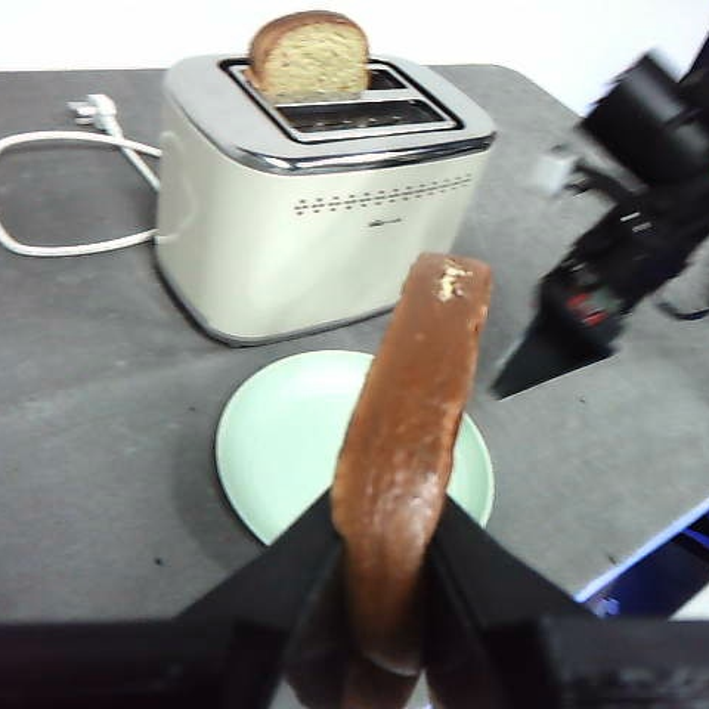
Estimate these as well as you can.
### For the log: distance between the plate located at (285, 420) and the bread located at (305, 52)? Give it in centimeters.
27.1 cm.

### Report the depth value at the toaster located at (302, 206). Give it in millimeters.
450 mm.

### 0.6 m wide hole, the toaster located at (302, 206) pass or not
Yep.

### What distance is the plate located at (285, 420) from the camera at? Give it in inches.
19.7 in.

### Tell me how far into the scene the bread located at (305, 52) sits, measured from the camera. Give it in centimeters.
49.4 cm.

